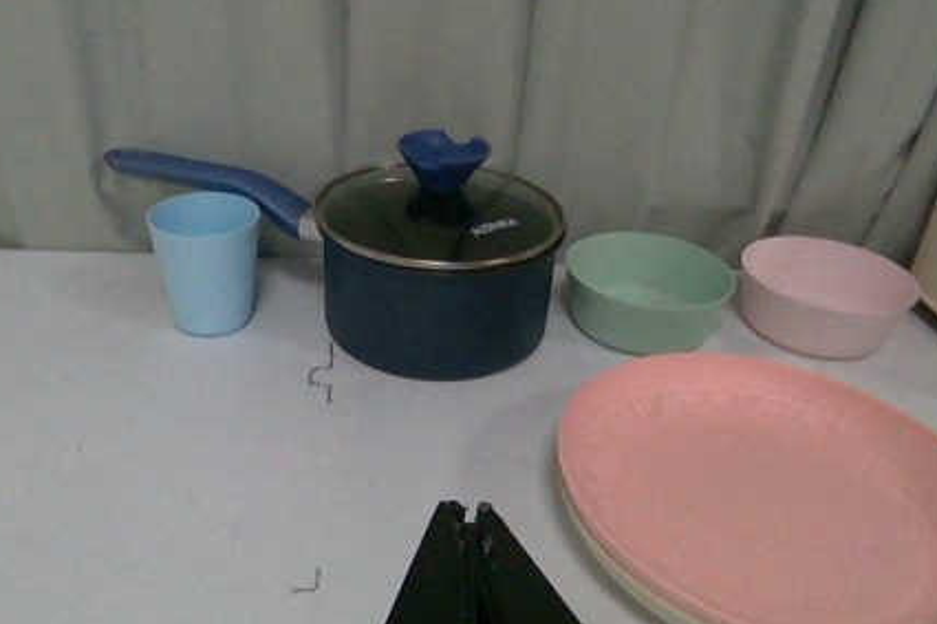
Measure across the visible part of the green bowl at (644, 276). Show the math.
True size ≈ 11.4 cm
Edge pixels: (569, 293), (730, 293)
Size in the image = 730 - 569 = 161 px
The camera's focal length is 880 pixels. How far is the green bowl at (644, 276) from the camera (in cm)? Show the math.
Distance from the camera = focal length × true size / size in the image = 880 × 11.4 / 161 = 62.3 cm
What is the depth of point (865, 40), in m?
0.600
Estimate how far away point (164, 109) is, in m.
0.637
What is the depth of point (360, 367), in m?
0.595
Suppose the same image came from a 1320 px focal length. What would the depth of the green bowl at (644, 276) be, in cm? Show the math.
Distance from the camera = focal length × true size / size in the image = 1320 × 11.4 / 161 = 93.5 cm
